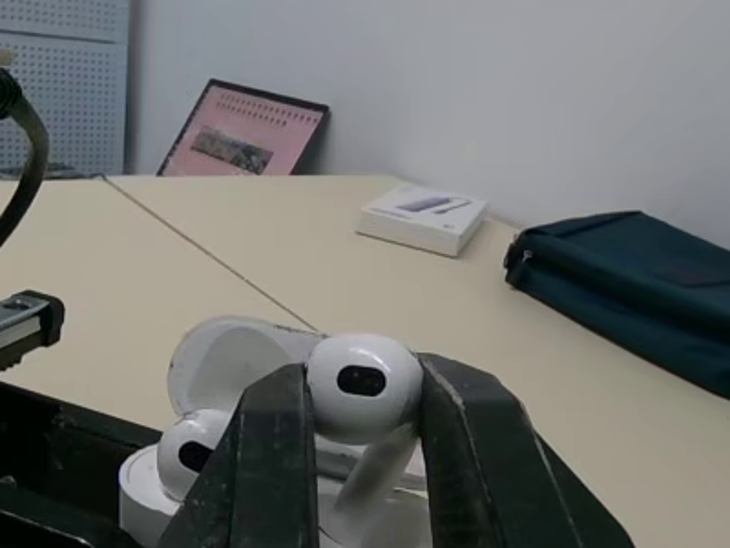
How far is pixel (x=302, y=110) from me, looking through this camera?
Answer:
41.3 inches.
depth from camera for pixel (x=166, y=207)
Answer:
26.7 inches.
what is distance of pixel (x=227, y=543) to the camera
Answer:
2.4 inches.
